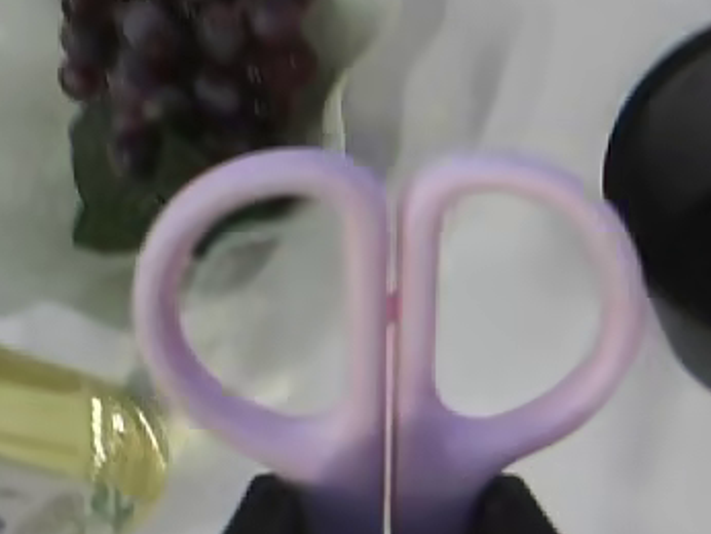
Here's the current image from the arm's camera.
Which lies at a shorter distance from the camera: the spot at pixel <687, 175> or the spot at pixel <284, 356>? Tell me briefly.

the spot at pixel <687, 175>

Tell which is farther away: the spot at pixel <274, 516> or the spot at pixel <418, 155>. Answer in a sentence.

That's the spot at pixel <418, 155>.

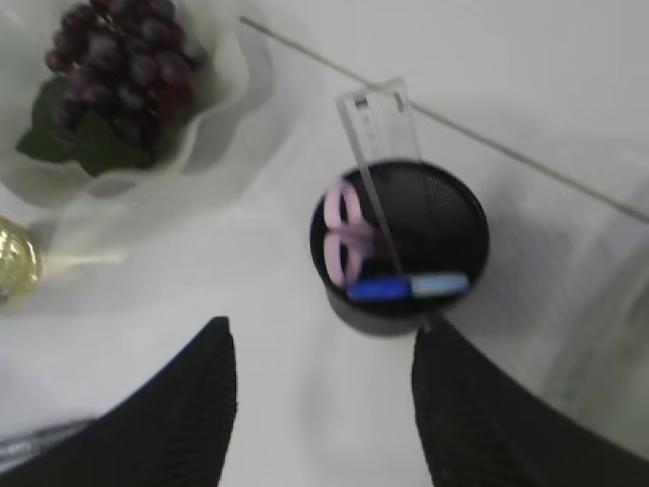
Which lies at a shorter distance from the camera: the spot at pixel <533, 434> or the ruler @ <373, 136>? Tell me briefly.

the spot at pixel <533, 434>

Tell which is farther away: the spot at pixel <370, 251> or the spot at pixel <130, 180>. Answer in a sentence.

That's the spot at pixel <130, 180>.

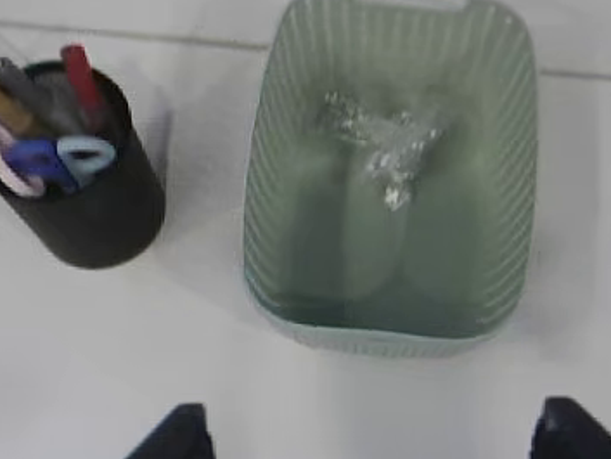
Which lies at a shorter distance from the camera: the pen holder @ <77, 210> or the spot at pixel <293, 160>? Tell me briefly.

the pen holder @ <77, 210>

